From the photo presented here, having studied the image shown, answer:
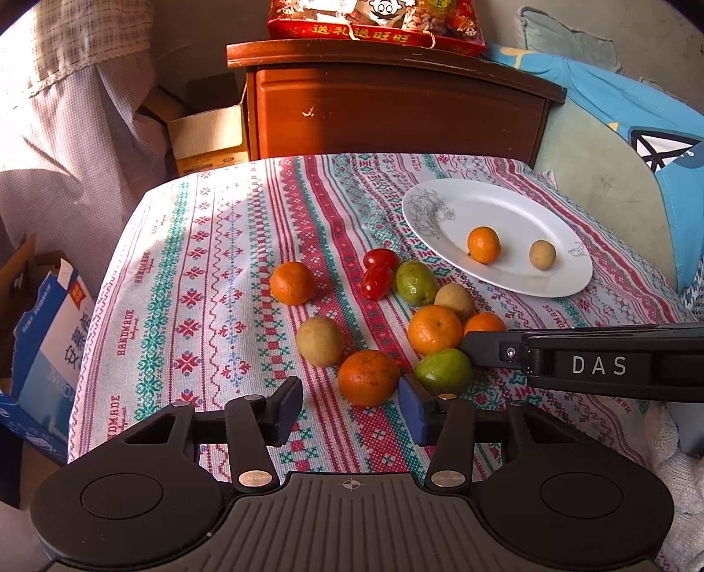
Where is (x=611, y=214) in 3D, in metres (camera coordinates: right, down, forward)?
(0.363, -0.126, 0.344)

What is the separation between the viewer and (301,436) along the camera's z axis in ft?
0.509

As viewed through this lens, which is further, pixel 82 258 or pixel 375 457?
pixel 82 258

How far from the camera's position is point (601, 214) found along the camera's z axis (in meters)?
0.364

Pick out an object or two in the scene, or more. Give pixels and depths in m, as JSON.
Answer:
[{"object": "orange", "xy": [368, 376], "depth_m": 0.157}]

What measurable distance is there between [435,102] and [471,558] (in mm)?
462

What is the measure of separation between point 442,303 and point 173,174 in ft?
1.699

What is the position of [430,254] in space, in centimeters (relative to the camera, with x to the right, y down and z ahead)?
(6.6, -4.3, 27.5)

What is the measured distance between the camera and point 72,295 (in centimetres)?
35.0

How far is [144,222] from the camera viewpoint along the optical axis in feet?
0.932

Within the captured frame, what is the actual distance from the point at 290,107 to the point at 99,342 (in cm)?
32.8

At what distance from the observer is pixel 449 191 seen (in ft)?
1.132

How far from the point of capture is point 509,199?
0.348m

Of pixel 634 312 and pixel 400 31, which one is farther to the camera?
pixel 400 31

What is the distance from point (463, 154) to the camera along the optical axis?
43.4 cm

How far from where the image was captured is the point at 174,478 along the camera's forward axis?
0.055 m

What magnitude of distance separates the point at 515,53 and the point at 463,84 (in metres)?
0.262
